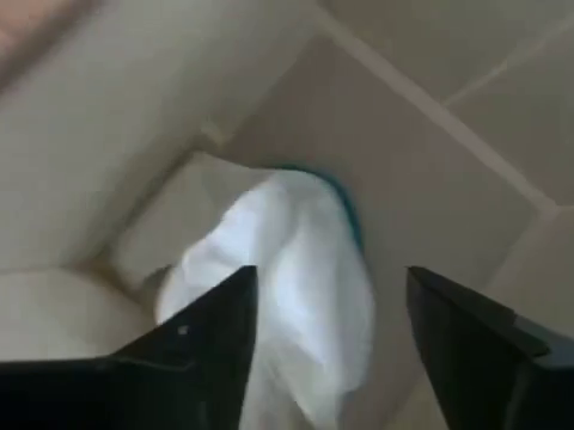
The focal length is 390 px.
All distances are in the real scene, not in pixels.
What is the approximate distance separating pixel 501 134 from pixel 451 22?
10.1 centimetres

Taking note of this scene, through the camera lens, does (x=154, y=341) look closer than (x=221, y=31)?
Yes

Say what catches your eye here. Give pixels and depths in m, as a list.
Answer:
- white sock [286,275]: 0.283 m

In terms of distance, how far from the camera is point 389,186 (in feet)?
1.089

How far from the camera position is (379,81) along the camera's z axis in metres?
0.329

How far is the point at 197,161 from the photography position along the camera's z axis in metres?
0.319

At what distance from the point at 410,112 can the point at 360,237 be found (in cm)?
11.6

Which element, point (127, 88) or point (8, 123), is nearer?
point (8, 123)

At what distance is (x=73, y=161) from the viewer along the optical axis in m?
0.185

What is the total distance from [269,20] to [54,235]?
0.193 metres

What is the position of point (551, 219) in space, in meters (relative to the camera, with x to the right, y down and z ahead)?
(0.223, 0.003, 0.314)

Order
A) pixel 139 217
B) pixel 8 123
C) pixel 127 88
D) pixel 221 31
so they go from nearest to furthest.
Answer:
pixel 8 123 → pixel 127 88 → pixel 221 31 → pixel 139 217

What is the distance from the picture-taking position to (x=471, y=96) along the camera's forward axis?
28.7 centimetres

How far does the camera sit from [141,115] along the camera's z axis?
20.8cm

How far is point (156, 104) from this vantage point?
8.36 inches

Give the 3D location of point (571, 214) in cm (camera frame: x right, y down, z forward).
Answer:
(22.8, -0.1, 29.7)

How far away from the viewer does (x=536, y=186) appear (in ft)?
1.033

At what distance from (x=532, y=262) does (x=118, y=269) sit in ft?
1.080
